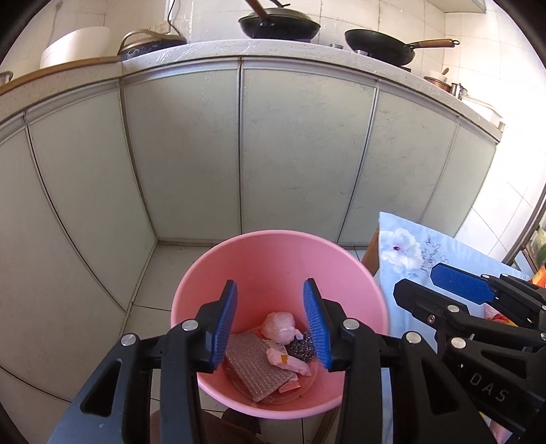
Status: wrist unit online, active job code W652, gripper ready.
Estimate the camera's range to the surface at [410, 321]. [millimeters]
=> 188mm
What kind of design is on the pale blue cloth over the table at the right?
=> White flowers
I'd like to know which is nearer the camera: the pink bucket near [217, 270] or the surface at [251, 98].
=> The pink bucket near [217, 270]
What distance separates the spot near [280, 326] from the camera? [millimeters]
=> 337mm
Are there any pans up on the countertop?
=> Yes, there are pans sitting on the countertop.
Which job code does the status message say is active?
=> W652
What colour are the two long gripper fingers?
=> The gripper fingers are blue.
